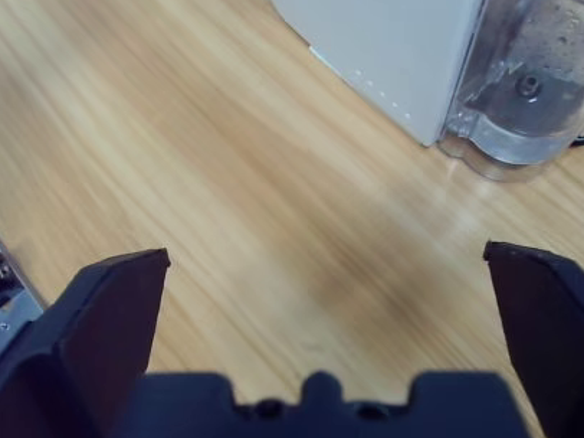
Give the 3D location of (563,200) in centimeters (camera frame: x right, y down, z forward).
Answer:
(17.9, -1.2, 27.5)

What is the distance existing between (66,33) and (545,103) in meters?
0.373

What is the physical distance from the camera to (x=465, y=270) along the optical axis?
0.268m

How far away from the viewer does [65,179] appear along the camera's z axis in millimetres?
339

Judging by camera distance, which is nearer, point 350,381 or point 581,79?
point 581,79

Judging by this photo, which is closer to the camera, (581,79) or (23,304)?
(581,79)

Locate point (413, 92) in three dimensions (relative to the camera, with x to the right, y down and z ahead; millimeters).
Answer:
(75, -76, 268)

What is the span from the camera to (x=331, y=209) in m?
0.298

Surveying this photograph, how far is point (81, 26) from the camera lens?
39.2 centimetres

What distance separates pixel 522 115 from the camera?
0.750ft

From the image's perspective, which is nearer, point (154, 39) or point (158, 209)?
point (158, 209)

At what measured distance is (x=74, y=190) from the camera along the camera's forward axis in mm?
334

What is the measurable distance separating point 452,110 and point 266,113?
5.37 inches

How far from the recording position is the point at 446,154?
0.981 ft

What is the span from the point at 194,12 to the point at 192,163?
137 millimetres

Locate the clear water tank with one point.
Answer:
(567, 43)

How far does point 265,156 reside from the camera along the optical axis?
0.320 meters

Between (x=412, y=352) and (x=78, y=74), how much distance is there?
338mm
